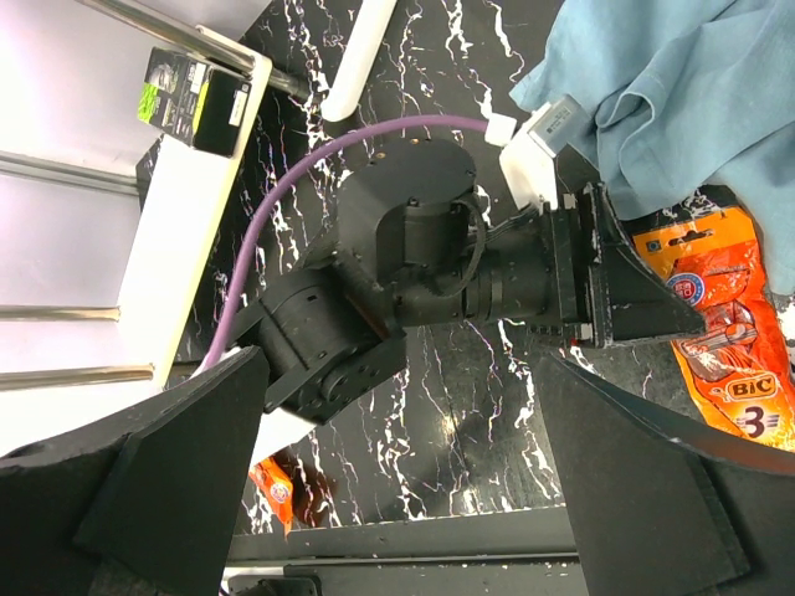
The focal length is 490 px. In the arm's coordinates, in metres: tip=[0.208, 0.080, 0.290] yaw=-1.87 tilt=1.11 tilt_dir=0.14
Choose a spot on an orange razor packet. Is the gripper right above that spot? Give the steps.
Orange razor packet: pixel (735, 366)
Where the gripper would land: (644, 350)
Gap right in the picture ≈ 0.061 m
Gap up in the picture ≈ -0.011 m
Picture right, in the arm's axes = (cos(yaw), sin(yaw)) = (cos(-1.87), sin(-1.87)) = (-0.295, -0.956)
Picture up, in the arm's axes = (-sin(yaw), cos(yaw)) = (0.956, -0.295)
Move = gap right · picture right + gap up · picture up = 0.061 · (-0.295, -0.956) + (-0.011) · (0.956, -0.295) = (-0.029, -0.055) m
New position = tip + move = (0.208, 0.080) + (-0.029, -0.055) = (0.179, 0.025) m
Distance to move = √((-0.029)² + (-0.055)²) = 0.062 m
Lined up (within 0.02 m)? 0.062 ≥ 0.02, so no
